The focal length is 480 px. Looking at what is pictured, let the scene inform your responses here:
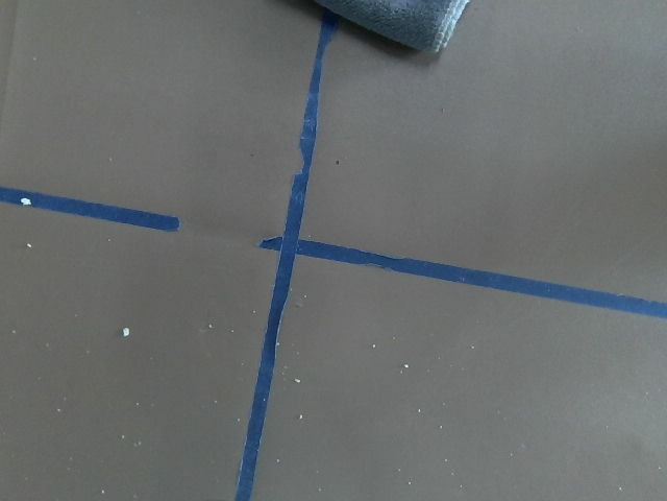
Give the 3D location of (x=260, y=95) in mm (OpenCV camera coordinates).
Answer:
(-48, -98, 307)

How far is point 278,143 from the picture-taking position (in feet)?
1.009

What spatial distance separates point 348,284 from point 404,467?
12.4 cm

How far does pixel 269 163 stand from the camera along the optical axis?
30.8cm

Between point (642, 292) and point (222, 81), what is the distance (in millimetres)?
299

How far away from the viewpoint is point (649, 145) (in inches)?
11.94

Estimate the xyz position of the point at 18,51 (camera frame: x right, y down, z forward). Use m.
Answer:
(-0.204, -0.127, 0.309)

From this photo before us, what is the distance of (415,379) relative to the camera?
310 millimetres

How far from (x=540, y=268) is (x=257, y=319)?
0.183m

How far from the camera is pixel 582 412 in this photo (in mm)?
308

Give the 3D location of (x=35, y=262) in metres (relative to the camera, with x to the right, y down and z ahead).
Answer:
(-0.194, 0.009, 0.312)

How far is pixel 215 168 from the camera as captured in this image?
30.9cm

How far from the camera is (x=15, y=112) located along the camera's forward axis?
31.0 centimetres

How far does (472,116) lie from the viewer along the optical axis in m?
0.305

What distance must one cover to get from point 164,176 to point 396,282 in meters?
0.164

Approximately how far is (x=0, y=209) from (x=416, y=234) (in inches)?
10.61

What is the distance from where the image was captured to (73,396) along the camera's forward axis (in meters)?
0.314

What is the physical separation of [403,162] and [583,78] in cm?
12.4
